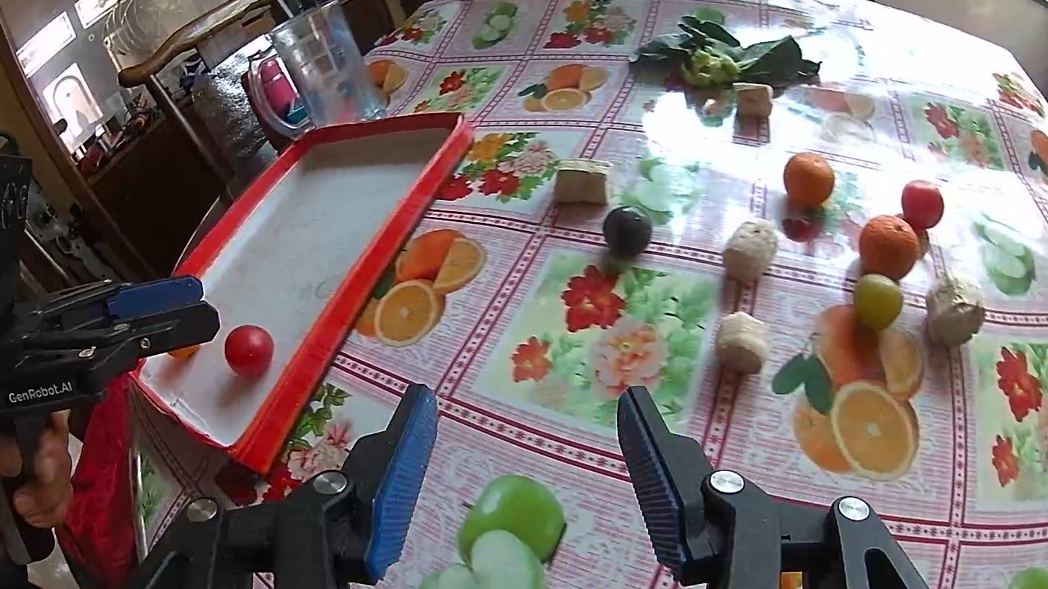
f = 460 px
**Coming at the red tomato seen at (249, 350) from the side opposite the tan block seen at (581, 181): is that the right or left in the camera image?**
left

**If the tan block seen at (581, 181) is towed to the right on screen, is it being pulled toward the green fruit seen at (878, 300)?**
yes

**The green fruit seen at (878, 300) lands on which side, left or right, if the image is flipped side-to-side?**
left

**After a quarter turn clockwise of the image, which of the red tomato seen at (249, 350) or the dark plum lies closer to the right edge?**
the dark plum

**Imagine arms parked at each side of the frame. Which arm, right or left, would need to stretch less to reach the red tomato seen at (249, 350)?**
left

